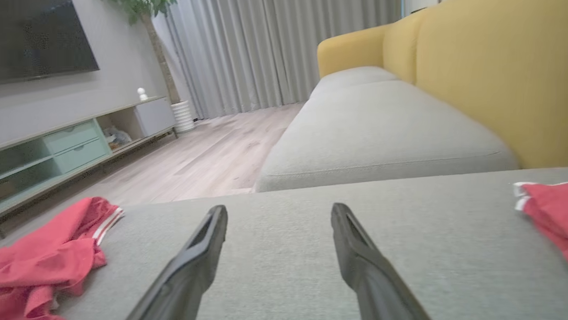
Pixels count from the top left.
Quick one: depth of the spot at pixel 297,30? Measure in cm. 338.5 centimeters
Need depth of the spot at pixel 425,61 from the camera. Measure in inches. 48.6 inches
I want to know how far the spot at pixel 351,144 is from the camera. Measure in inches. 24.3 inches
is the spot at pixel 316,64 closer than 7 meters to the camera yes
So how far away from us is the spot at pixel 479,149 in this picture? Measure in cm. 52.0 centimeters
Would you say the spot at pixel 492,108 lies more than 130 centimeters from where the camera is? no
